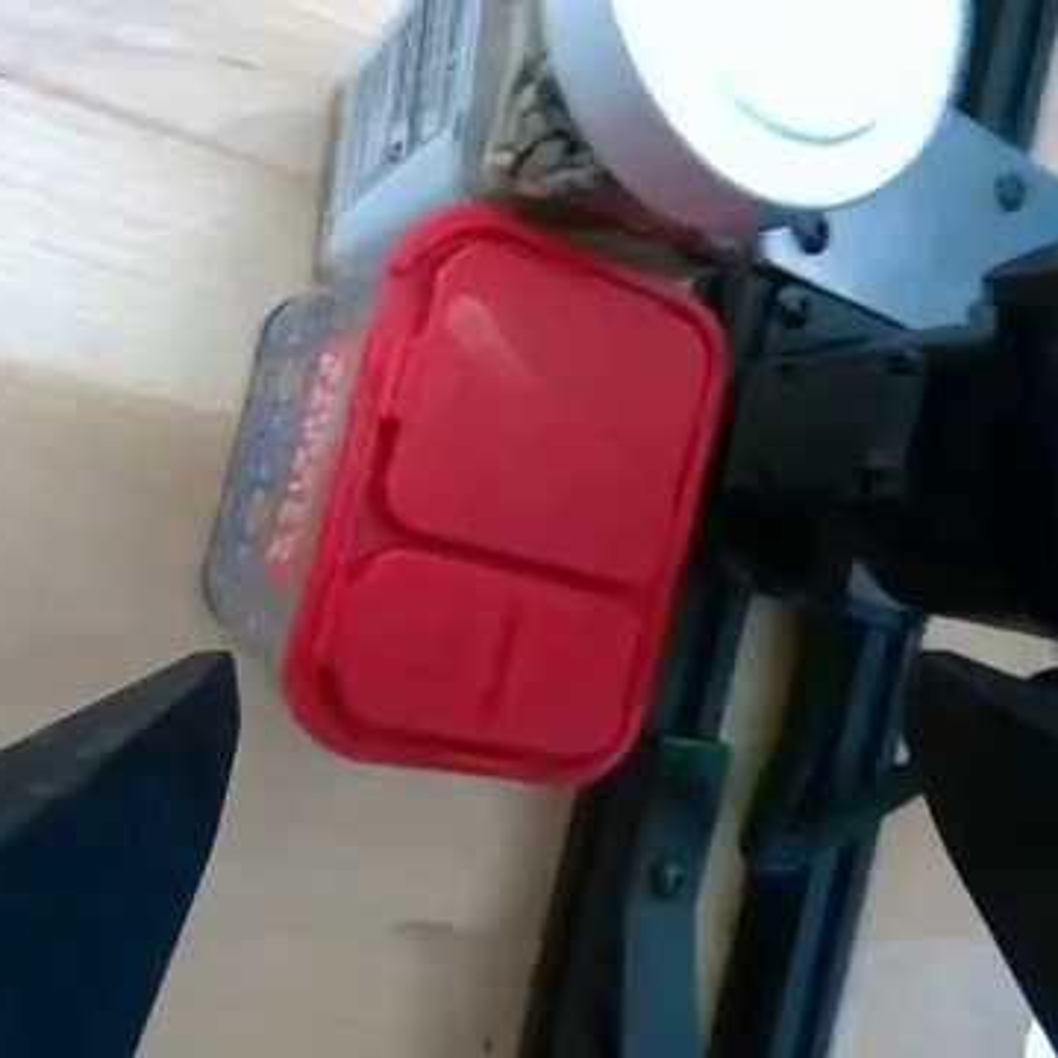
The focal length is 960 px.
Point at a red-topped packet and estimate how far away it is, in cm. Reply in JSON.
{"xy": [495, 545], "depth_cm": 11.6}
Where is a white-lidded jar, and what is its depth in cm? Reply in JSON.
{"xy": [780, 74], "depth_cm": 9.3}
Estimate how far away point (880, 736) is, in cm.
21.1
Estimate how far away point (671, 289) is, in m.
0.121
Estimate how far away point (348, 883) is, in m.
0.197
